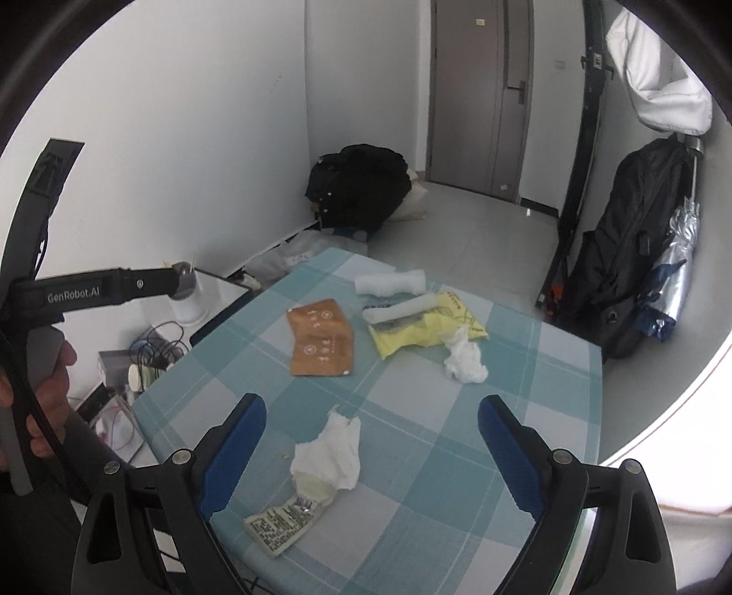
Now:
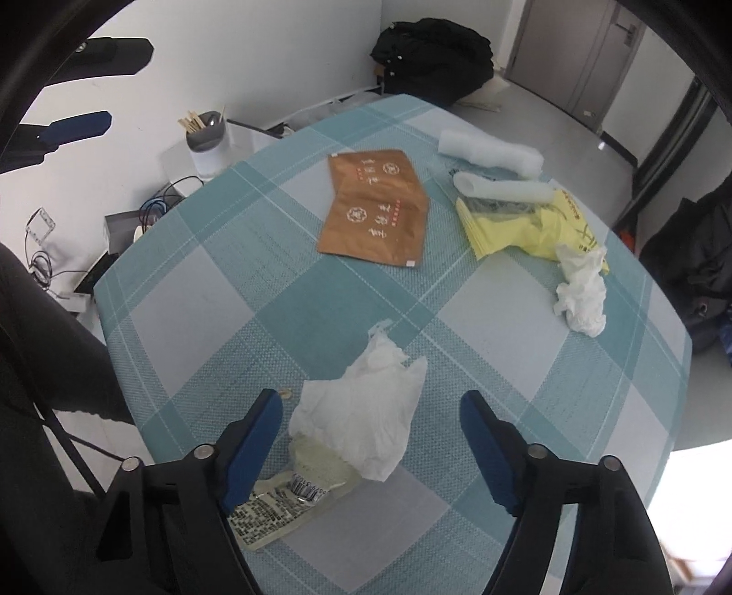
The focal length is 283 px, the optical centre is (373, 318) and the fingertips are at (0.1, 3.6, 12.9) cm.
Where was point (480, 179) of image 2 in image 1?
[379, 310]
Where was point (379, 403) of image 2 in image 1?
[337, 445]
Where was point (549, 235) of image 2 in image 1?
[433, 329]
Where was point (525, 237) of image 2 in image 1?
[415, 337]
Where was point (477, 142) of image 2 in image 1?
[379, 280]
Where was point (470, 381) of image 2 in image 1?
[394, 429]
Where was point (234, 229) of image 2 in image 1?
[236, 366]
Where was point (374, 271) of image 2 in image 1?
[325, 381]
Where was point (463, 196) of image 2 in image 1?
[370, 324]
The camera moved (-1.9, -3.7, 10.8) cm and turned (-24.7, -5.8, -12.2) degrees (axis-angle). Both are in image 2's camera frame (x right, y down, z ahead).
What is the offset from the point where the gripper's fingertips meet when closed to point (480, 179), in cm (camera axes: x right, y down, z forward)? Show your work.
Same point in image 1: (379, 310)
Lens distortion: too large to triangulate
Estimated depth ≈ 15.5 cm
Right of the camera ≈ 6.8 cm
Down from the camera ≈ -8.8 cm
From the fingertips = (right, down, depth) - fingertips = (6.8, -8.8, 15.5) - (0.1, 3.6, 12.9) = (6.7, -12.4, 2.6) cm
Is that point where the fingertips would close? no
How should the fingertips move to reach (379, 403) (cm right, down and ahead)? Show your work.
Same point in image 1: (337, 445)
Lens distortion: too large to triangulate
Estimated depth ≈ 11.8 cm
Right of the camera = (x - centre x) * depth / focal length = (379 - 373) * 11.8 / 283 = 0.3 cm
Down from the camera = (y - centre y) * depth / focal length = (403 - 318) * 11.8 / 283 = 3.5 cm
From the fingertips = (right, down, depth) - fingertips = (0.3, 3.5, 11.8) - (0.1, 3.6, 12.9) = (0.2, -0.1, -1.1) cm
Is that point where the fingertips would close? yes
